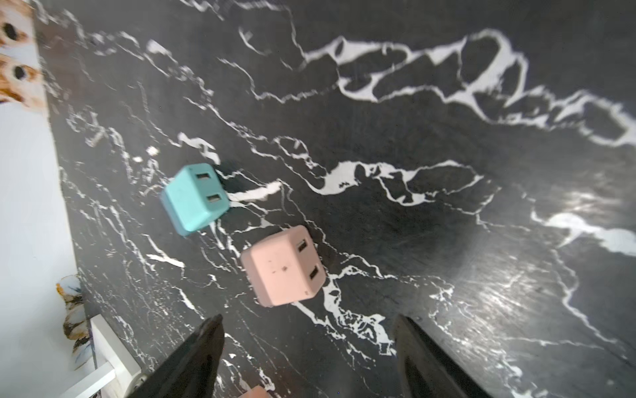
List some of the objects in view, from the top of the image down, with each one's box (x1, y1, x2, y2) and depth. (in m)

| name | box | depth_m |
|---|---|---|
| turquoise cube | [161, 164, 230, 236] | 0.168 |
| pink cube | [240, 226, 326, 306] | 0.139 |

